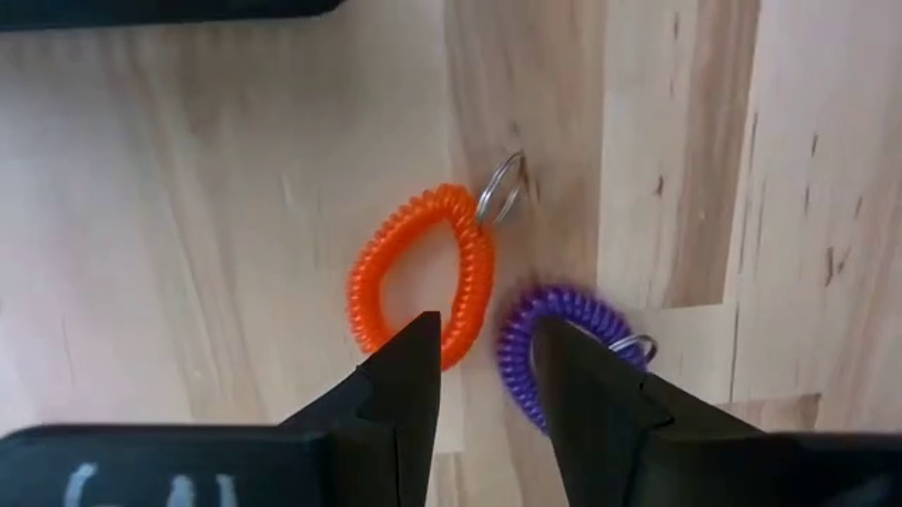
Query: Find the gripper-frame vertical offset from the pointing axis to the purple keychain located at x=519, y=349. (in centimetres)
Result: down 2.0 centimeters
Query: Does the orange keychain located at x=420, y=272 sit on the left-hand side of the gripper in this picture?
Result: yes
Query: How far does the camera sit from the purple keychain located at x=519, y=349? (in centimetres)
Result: 14.2 centimeters
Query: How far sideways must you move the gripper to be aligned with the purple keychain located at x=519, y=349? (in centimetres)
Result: right 1.0 centimeters
